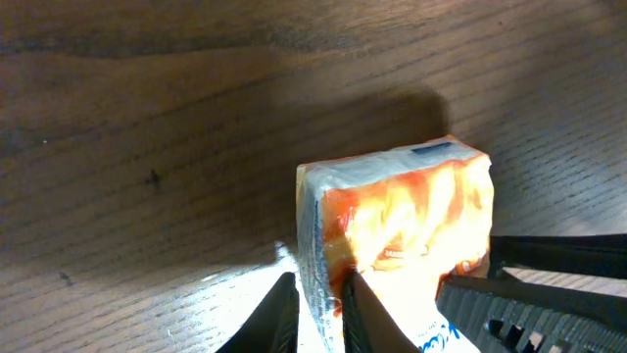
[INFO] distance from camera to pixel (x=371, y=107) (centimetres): 9.9
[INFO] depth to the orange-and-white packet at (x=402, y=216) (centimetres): 8.5
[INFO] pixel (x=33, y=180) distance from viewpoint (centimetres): 8.0
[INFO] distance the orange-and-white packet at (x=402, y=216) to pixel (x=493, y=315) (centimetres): 3.7
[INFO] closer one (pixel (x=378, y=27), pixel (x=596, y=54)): pixel (x=378, y=27)
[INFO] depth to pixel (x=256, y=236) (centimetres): 10.0
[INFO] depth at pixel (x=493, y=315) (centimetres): 8.6
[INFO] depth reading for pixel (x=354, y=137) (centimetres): 10.0
